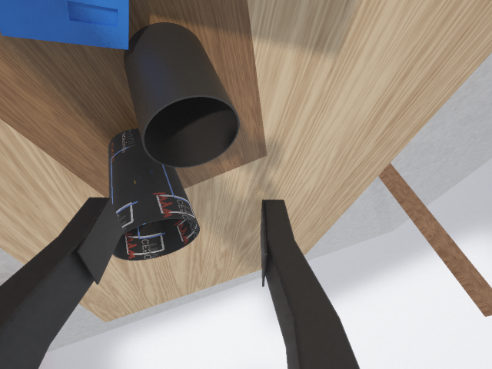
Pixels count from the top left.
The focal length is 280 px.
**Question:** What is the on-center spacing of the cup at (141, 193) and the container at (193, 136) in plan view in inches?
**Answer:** 4

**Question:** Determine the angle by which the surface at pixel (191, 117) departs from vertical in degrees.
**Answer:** 0

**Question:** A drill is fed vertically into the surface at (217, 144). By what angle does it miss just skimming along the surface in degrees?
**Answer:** 0

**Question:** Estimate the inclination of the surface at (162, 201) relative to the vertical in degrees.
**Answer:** 5

